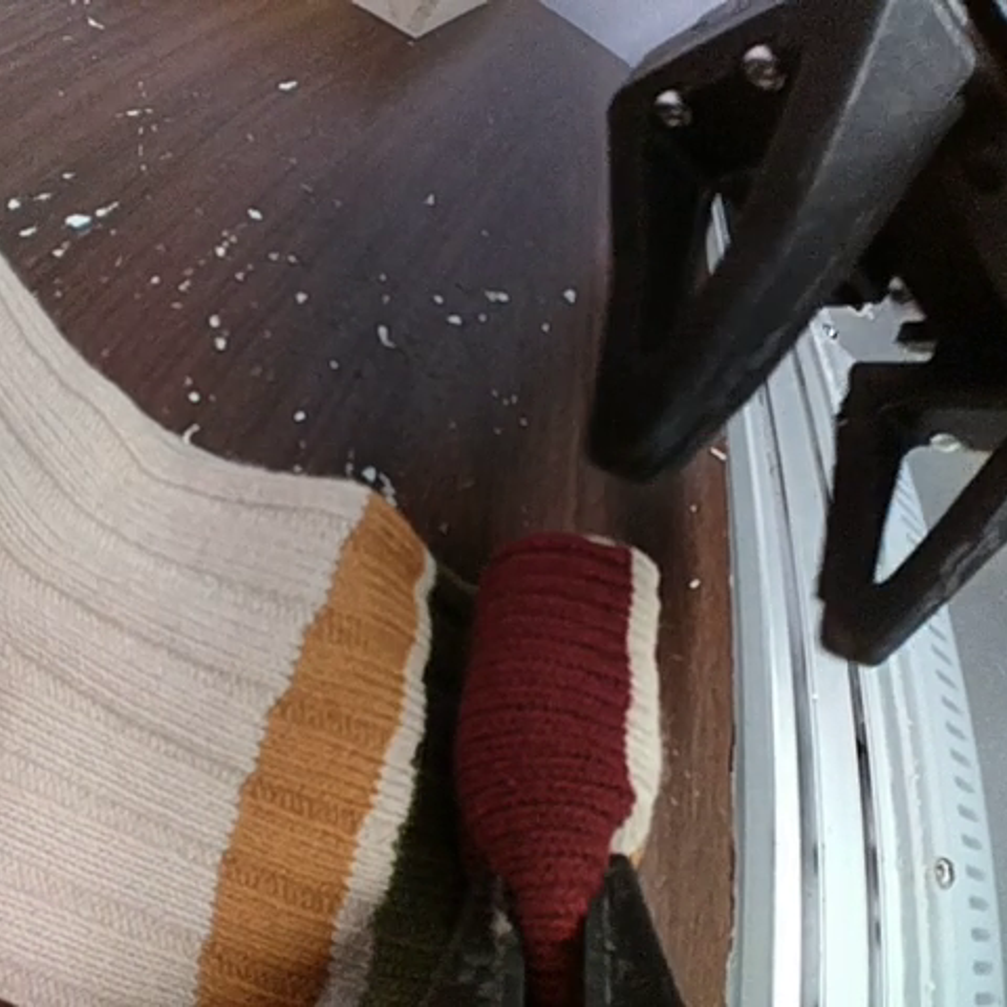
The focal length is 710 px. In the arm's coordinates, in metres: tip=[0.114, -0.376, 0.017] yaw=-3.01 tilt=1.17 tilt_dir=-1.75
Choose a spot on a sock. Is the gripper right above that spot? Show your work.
Sock: pixel (559, 750)
Where the gripper would land: (554, 884)
Error right in the image ≈ -0.010 m
Error up in the image ≈ 0.014 m
Image right, in the arm's axes = (cos(yaw), sin(yaw)) = (cos(-3.01), sin(-3.01)) = (-0.991, -0.131)
Image up, in the arm's axes = (-sin(yaw), cos(yaw)) = (0.131, -0.991)
Move = error right × image right + error up × image up = -0.010 × (-0.991, -0.131) + 0.014 × (0.131, -0.991) = (0.012, -0.013) m
New position = tip + move = (0.114, -0.376) + (0.012, -0.013) = (0.126, -0.389) m
Length of the move = √(0.012² + (-0.013)²) = 0.018 m
Lined up (within 0.02 m)? 0.018 < 0.02, so yes
